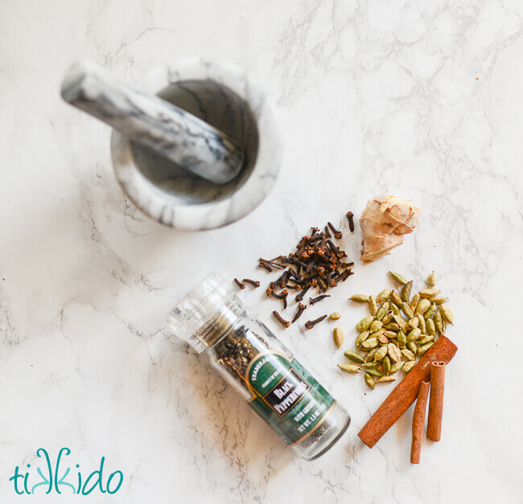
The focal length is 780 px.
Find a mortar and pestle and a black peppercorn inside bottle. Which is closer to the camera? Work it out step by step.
Mortar and pestle: at (185, 138), depth ~ 39.8 cm
Black peppercorn inside bottle: at (259, 367), depth ~ 47.3 cm
Compare the depths: 39.8 < 47.3
Answer: mortar and pestle
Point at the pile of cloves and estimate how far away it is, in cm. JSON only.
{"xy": [308, 271], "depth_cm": 50.3}
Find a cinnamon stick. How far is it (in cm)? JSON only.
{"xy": [405, 392], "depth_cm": 50.8}
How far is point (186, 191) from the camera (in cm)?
44.3
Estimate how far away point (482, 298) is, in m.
0.520
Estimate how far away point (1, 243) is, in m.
0.499
